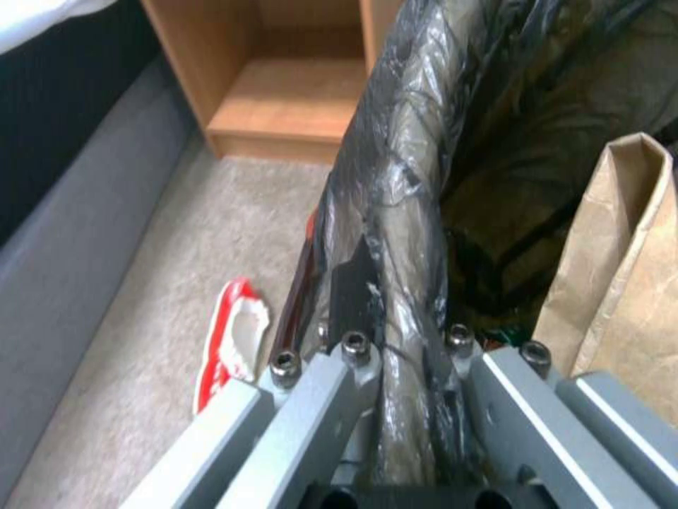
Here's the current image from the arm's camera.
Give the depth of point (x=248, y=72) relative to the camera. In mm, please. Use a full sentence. In this image, the depth of point (x=248, y=72) is roughly 811 mm.
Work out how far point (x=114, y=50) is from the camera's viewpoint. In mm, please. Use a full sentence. The camera sees point (x=114, y=50) at a depth of 607 mm.
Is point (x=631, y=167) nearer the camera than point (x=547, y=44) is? no
